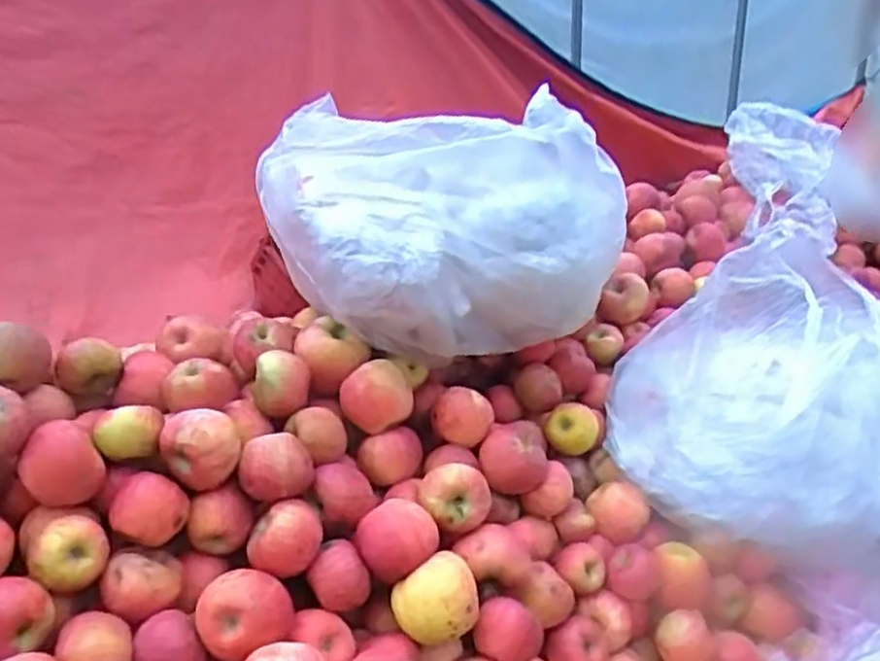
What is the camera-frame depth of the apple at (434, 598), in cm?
77.2
